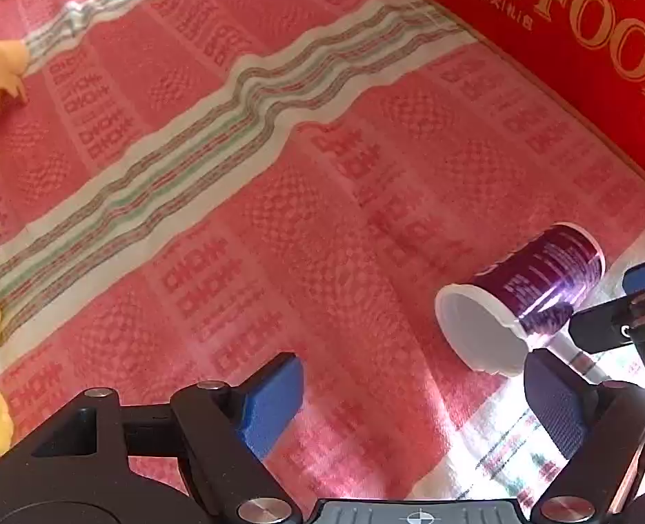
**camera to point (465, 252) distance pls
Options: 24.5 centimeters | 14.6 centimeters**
24.5 centimeters

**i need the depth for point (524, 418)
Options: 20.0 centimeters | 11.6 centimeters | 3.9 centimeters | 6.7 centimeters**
20.0 centimeters

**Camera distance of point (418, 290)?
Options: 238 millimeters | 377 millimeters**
238 millimeters

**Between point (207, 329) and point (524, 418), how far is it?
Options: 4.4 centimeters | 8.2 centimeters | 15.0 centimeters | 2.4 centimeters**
15.0 centimeters

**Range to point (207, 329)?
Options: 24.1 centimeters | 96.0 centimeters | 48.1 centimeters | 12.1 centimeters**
24.1 centimeters

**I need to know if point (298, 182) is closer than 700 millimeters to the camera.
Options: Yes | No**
Yes

